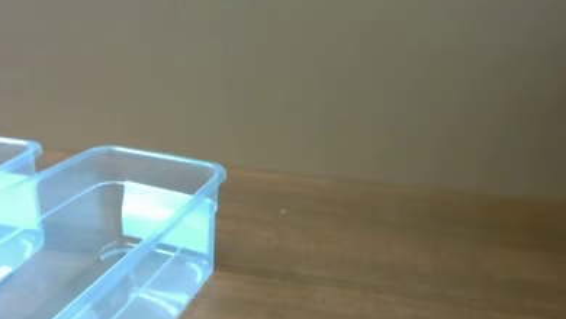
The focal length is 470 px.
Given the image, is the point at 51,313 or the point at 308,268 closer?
the point at 51,313

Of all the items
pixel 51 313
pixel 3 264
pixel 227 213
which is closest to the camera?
pixel 51 313

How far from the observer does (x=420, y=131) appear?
0.595m

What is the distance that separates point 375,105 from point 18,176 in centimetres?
39.3

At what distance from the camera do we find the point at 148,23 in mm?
584

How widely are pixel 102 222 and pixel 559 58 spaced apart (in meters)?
0.531

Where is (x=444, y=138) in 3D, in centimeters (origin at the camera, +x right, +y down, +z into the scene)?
(20.8, -2.7, 59.5)

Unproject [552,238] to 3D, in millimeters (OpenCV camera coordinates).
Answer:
(308, 90, 515)

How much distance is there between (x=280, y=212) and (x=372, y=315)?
0.187m

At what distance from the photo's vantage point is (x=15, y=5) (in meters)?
0.596

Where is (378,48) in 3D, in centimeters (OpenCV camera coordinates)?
(11.3, -13.1, 56.0)

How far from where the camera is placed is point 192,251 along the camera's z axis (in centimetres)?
36.8

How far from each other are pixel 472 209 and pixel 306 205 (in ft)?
0.681

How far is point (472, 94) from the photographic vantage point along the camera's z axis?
56.8 cm

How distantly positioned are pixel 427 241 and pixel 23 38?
54.8 centimetres

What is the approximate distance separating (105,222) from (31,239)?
0.214ft

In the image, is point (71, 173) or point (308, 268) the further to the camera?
point (308, 268)

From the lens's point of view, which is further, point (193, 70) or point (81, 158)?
point (193, 70)

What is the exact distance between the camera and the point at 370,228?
0.516 m

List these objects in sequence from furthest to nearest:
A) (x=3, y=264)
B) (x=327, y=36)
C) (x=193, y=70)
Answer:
(x=193, y=70) → (x=327, y=36) → (x=3, y=264)

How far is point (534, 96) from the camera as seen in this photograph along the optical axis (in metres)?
0.558

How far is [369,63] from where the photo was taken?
1.866 ft

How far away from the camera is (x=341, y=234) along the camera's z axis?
499 mm
